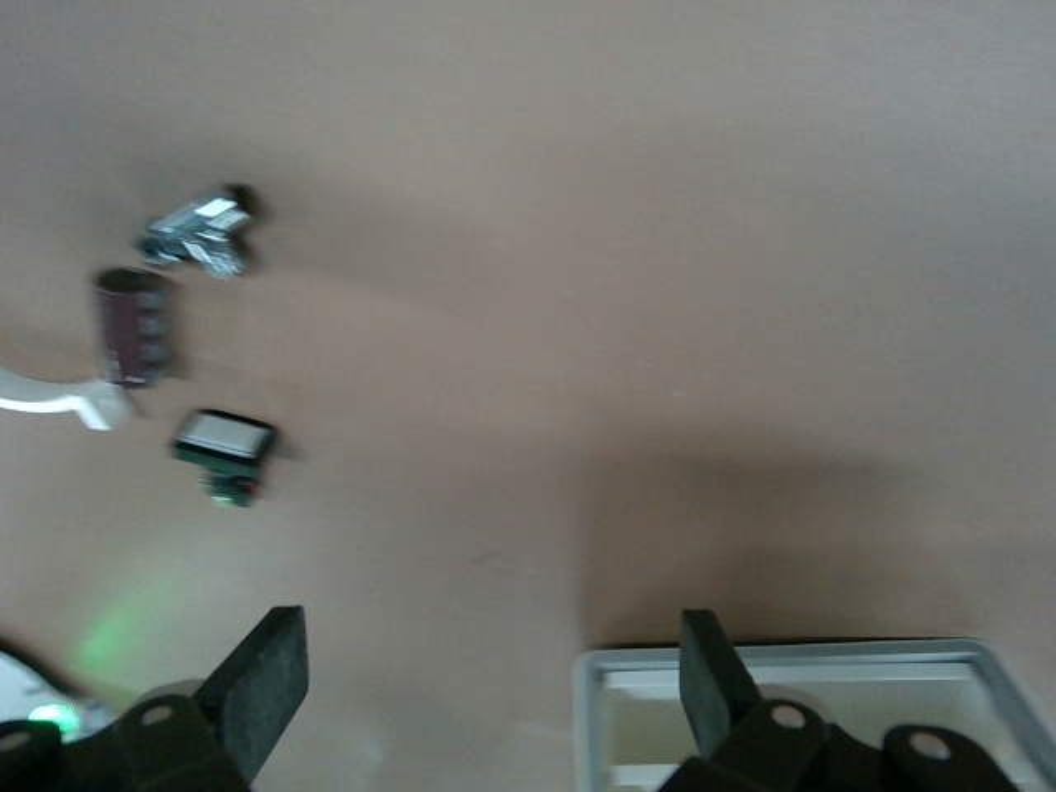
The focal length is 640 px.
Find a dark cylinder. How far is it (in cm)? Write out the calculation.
Pixel: (129, 296)
Endpoints: (130, 267), (135, 386)
Apparent size = √((135 - 130)² + (386 - 267)²) = 119 px
True size ≈ 6.4 cm
Depth = focal length × true size / apparent size = 640 × 6.4 / 119 = 34.4 cm
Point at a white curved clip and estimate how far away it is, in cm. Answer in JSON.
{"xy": [101, 403], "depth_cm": 37.3}
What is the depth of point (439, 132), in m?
0.295
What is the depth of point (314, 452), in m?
0.400
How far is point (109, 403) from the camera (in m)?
0.378
